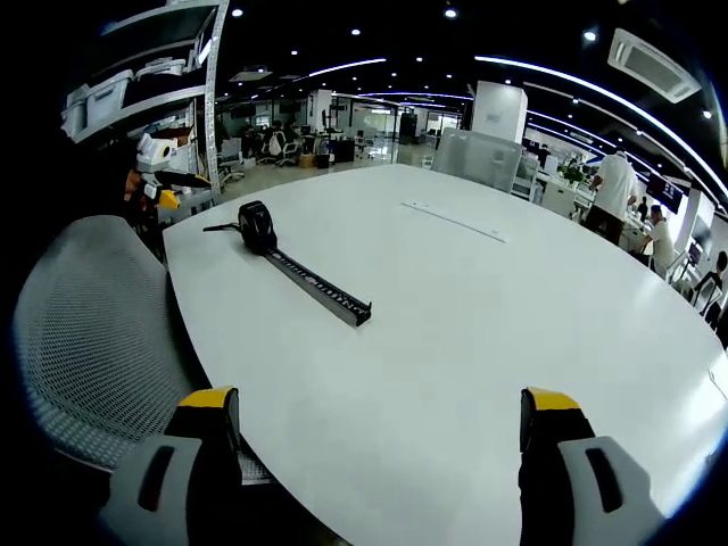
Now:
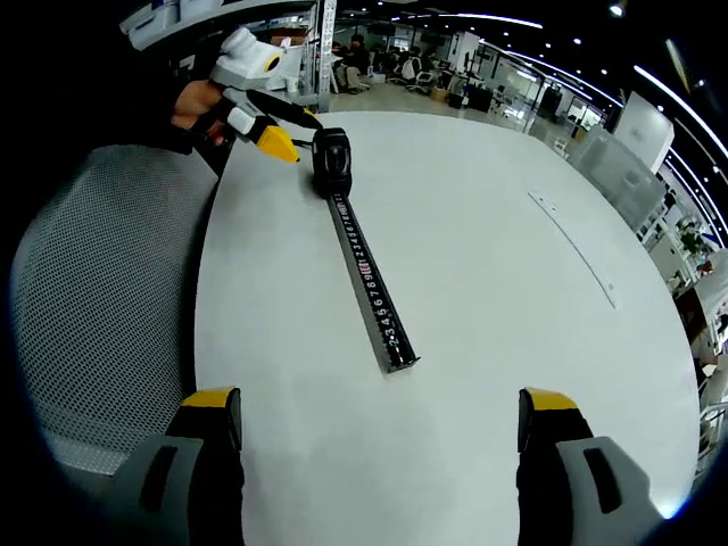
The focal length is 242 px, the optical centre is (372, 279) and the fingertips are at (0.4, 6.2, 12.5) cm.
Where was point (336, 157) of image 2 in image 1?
[262, 220]
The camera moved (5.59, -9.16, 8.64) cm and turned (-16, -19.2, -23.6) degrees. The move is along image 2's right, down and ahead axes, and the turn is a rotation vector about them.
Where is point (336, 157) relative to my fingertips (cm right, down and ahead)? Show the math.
Same point in image 1: (262, 220)
Lens distortion: too large to triangulate
Estimated depth ≈ 27.1 cm
Right of the camera ≈ -4.5 cm
Down from the camera ≈ -15.2 cm
Offset = (right, down, depth) − fingertips = (-4.5, -15.2, 27.1) − (0.4, 6.2, 12.5) = (-4.9, -21.4, 14.6) cm
Is that point where the fingertips would close? no
